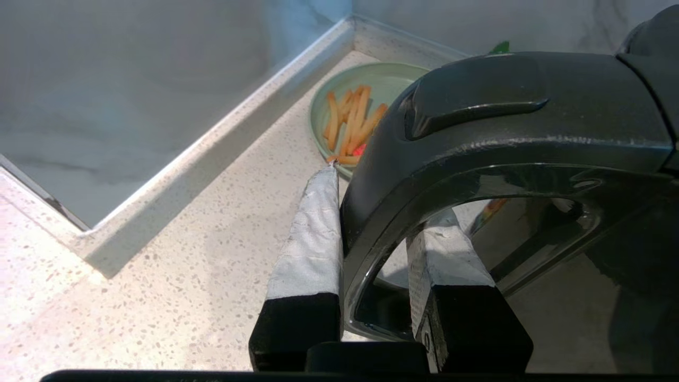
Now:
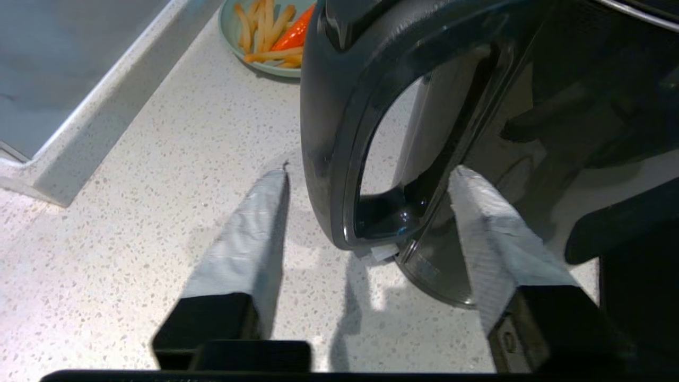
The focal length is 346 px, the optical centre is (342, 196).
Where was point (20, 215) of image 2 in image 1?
[64, 275]
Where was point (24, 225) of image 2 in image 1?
[64, 288]
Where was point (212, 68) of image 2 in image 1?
[291, 153]
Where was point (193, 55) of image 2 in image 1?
[275, 135]
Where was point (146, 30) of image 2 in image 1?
[237, 107]
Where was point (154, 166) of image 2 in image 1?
[208, 253]
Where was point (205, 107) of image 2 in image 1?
[274, 197]
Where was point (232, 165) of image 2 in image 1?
hidden
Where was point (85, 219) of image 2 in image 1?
[123, 298]
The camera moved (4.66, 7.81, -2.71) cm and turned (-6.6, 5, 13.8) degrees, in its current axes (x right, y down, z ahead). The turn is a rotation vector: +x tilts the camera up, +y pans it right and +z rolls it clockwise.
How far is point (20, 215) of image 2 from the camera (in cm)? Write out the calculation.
Match in image 1: (64, 275)
Lens distortion: small
Corrected for the turn = (64, 275) rotated by (6.6, -5, -13.8) degrees = (45, 308)
Parallax in y = 308 − 215 = 93 px
Pixels from centre = 308 − 196 = 112 px
Depth = (focal length × move down − pixels from centre × move ahead) / parallax = (346 × 7.81 − 112 × (-2.71)) / 93 = (2702.26 − (-303.52)) / 93 = 3005.78 / 93 = 32.3 cm
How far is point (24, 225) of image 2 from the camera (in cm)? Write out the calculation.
Match in image 1: (64, 288)
Lens distortion: small
Corrected for the turn = (64, 288) rotated by (6.6, -5, -13.8) degrees = (50, 321)
Parallax in y = 321 − 225 = 96 px
Pixels from centre = 321 − 196 = 125 px
Depth = (focal length × move down − pixels from centre × move ahead) / parallax = (346 × 7.81 − 125 × (-2.71)) / 96 = (2702.26 − (-338.75)) / 96 = 3041.01 / 96 = 31.7 cm
